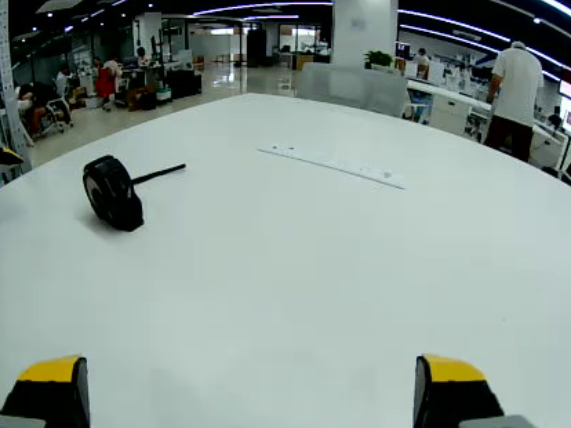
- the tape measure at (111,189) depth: 31.2 cm
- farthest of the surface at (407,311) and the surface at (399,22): The surface at (399,22)
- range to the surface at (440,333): 23.6 cm
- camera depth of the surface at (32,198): 39.5 cm
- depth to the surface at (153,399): 16.7 cm
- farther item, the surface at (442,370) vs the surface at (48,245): The surface at (48,245)
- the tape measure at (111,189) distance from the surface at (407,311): 36.2 cm
